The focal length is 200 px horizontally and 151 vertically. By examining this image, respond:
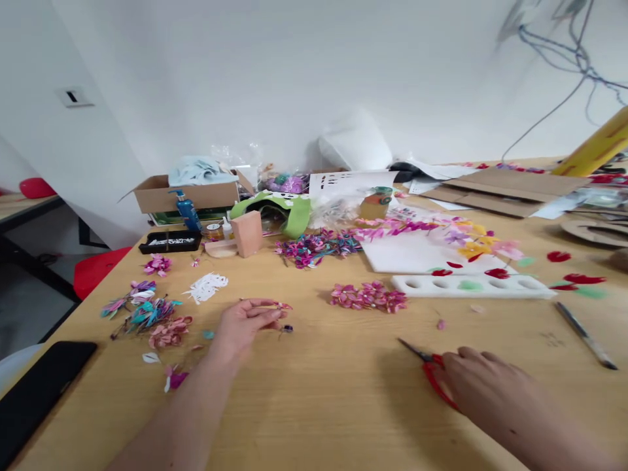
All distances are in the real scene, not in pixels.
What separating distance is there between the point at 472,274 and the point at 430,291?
0.378 ft

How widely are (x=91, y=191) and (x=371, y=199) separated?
1.376m

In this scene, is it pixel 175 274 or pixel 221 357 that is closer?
pixel 221 357

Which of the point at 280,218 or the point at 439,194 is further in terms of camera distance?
the point at 439,194

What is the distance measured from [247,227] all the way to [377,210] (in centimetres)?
40.8

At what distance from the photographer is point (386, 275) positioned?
20.34 inches

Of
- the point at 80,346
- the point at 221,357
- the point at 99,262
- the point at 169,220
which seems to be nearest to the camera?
the point at 221,357

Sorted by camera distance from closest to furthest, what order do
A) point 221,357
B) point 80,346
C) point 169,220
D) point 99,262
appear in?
point 221,357 < point 80,346 < point 169,220 < point 99,262

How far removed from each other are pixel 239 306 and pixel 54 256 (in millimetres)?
2457

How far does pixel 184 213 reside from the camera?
55.0cm

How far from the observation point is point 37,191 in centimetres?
73.0

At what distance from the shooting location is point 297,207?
1.965 feet

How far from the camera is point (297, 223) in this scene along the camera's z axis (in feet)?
1.829

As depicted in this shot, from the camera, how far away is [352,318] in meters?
0.405

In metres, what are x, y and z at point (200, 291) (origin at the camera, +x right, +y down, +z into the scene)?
(-0.246, 0.164, 0.403)

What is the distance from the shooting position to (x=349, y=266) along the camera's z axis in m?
0.537

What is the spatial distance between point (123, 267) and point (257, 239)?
0.381m

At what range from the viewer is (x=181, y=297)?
38.4cm

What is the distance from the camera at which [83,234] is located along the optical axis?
0.998 meters

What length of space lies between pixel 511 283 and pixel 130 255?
0.890 metres

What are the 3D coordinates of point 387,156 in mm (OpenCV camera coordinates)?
(352, -531, 1175)

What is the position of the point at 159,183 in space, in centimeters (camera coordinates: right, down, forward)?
(-56.4, -25.9, 63.8)

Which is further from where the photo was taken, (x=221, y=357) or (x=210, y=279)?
(x=210, y=279)
